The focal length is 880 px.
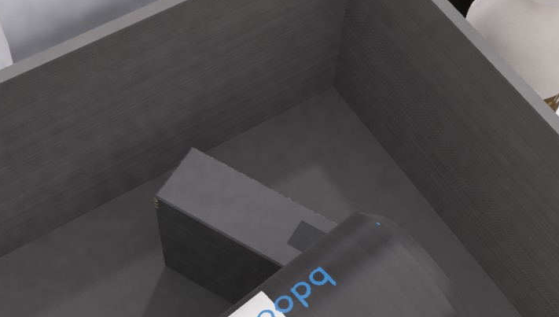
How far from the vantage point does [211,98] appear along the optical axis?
409mm

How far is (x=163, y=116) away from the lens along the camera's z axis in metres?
0.40

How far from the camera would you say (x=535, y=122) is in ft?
1.07

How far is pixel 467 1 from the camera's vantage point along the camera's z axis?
410 millimetres

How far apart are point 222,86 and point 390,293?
16.4cm

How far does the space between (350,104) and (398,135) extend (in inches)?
1.63

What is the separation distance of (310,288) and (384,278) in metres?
0.02

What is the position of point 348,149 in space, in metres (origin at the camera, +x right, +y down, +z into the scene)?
(0.035, -0.005, 0.449)

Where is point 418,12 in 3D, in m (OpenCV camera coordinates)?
(0.058, -0.060, 0.361)

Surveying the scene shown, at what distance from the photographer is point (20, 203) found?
38.5 cm

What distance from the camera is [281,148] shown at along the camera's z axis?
0.45 m

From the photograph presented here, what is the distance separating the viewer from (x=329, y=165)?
1.454 ft

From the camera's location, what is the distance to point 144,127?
39.5 cm

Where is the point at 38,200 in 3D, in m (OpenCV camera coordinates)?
(-0.107, 0.019, 0.391)

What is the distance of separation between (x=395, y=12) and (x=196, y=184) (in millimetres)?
113

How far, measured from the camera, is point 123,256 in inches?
16.23
